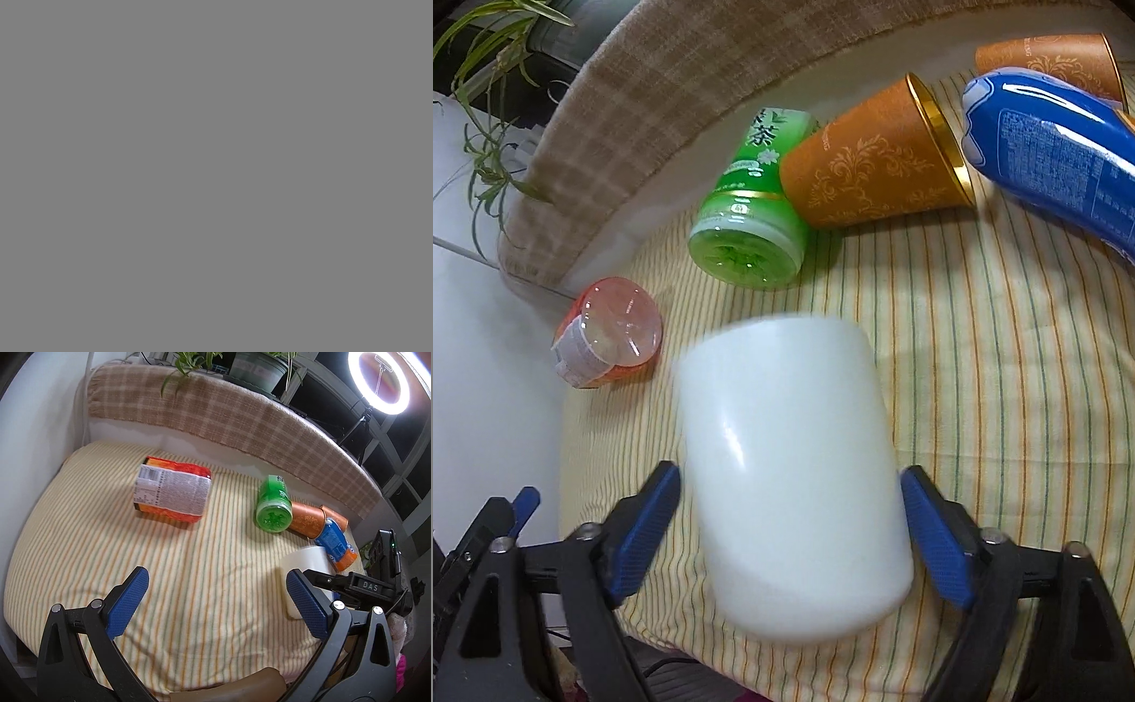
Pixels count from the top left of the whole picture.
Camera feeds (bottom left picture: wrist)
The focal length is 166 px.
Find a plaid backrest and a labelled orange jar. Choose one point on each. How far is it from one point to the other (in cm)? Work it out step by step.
Plaid backrest: at (242, 419), depth ≈ 28.3 cm
Labelled orange jar: at (172, 494), depth ≈ 19.5 cm
Gap across the image ≈ 20.1 cm
Depth gap = 28.3 − 19.5 = 8.8 cm
Total distance = √(gap across the image² + depth gap²) = √(20.1² + 8.8²) = 21.9 cm
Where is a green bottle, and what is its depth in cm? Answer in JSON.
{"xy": [274, 508], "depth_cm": 26.3}
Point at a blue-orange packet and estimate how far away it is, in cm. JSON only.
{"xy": [337, 545], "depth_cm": 29.1}
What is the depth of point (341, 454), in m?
0.302
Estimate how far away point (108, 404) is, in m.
0.239
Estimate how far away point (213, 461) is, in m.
0.368
